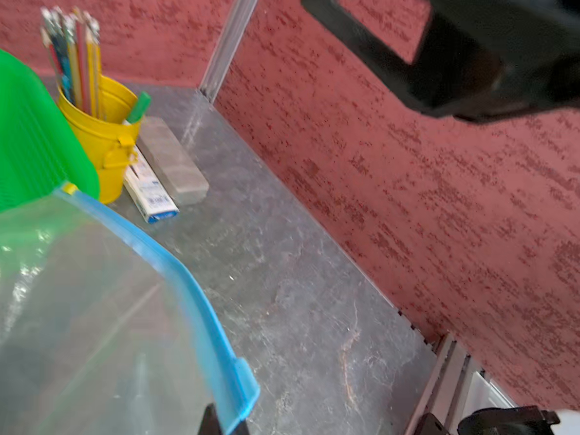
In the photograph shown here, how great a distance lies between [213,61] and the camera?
0.793 metres

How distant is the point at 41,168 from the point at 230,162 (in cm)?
36.4

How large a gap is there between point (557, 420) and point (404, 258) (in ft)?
1.236

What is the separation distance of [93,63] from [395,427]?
52.8cm

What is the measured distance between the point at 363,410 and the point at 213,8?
0.740 meters

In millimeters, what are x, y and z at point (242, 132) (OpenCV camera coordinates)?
(-124, -199, 826)

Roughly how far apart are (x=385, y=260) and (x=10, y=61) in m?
0.671

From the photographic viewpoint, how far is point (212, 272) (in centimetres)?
42.6

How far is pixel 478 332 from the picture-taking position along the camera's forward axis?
64.6 cm

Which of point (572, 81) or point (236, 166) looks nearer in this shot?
point (572, 81)

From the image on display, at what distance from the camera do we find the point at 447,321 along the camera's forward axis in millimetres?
669

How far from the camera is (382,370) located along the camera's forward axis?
497 mm

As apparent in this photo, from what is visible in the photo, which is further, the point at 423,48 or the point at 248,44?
the point at 248,44

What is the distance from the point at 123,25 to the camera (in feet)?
1.856

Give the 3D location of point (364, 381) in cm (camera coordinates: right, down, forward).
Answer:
(9.5, 20.8, 46.3)

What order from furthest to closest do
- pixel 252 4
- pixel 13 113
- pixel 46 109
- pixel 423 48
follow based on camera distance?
pixel 252 4
pixel 13 113
pixel 46 109
pixel 423 48

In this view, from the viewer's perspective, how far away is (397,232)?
0.683 meters

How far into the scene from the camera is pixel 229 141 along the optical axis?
0.685 meters

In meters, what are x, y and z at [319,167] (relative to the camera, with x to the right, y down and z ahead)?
(0.056, -0.099, 0.738)

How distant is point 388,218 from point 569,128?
0.264 meters

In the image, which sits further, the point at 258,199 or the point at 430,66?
the point at 258,199

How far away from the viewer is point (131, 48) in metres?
0.605

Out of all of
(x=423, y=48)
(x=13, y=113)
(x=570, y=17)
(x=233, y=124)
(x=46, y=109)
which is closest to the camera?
(x=570, y=17)
